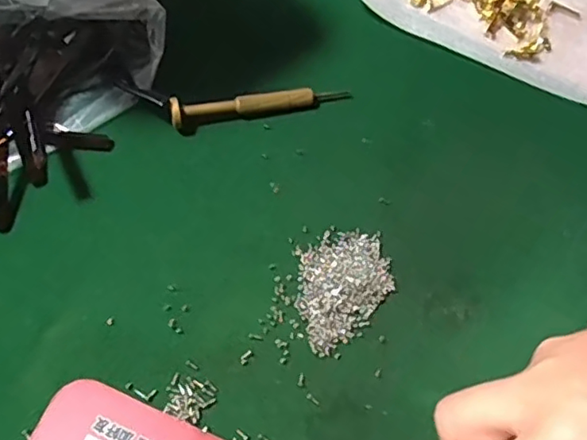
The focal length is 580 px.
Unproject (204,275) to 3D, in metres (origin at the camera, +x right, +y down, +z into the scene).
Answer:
(-0.041, 0.026, 0.270)

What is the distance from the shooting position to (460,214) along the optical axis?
0.292 metres

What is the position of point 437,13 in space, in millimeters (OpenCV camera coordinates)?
(84, -120, 340)

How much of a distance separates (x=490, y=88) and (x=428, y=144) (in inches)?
2.05

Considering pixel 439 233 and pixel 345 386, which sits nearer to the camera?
pixel 345 386

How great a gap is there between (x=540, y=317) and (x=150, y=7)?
0.242 metres

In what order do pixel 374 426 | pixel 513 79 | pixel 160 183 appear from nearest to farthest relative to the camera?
1. pixel 374 426
2. pixel 160 183
3. pixel 513 79

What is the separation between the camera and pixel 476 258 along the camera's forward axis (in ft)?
0.929

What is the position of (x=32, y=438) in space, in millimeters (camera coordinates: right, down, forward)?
(-107, 90, 239)

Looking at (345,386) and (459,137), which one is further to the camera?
(459,137)

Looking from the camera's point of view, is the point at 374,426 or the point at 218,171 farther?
the point at 218,171

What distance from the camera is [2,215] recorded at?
270mm

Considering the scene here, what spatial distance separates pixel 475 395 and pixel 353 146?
142mm

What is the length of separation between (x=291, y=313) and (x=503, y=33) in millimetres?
205

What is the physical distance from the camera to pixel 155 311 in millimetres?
262

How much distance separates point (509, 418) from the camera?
7.61 inches

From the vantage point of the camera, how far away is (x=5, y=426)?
24.0 centimetres

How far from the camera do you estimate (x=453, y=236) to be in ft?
0.942

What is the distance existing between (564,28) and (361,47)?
0.119 m

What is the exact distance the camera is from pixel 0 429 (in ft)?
0.784

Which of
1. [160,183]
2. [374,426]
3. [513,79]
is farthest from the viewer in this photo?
[513,79]

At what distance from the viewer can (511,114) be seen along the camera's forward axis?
1.043 feet

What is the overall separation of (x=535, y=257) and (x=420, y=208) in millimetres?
60
